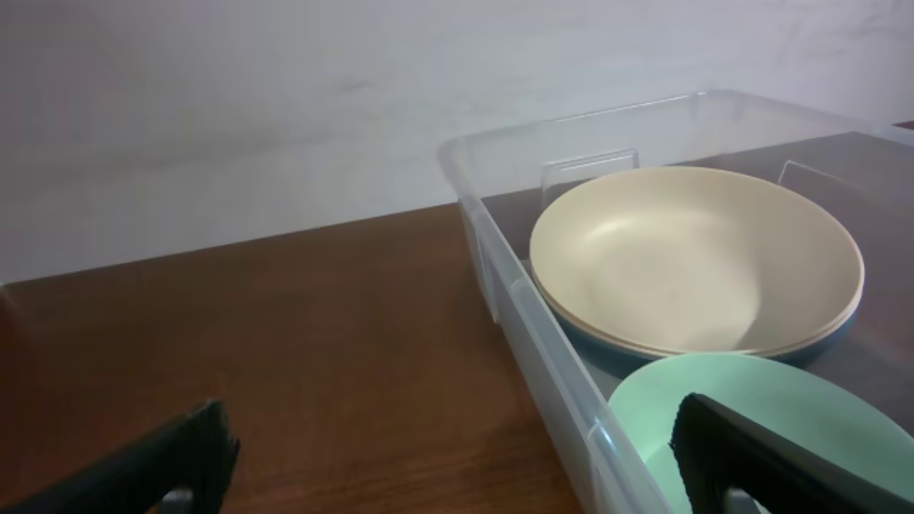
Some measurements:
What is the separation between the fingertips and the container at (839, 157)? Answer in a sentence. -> The separation between the fingertips and the container at (839, 157) measures 36.7 cm.
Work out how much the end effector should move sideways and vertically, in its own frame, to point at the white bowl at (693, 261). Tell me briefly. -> You'd move 18.8 cm to the right and 9.2 cm down.
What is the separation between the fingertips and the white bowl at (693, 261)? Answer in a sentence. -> The separation between the fingertips and the white bowl at (693, 261) measures 33.3 cm.
